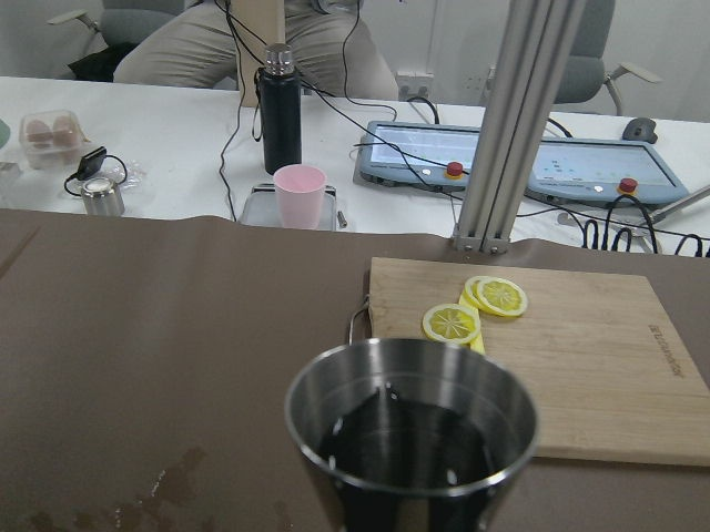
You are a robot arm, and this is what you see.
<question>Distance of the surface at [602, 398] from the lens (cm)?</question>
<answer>Maybe 47.7 centimeters.</answer>
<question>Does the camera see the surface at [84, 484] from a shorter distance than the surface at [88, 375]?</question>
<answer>yes</answer>
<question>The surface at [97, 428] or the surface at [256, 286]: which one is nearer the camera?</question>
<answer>The surface at [97, 428], by the look of it.</answer>
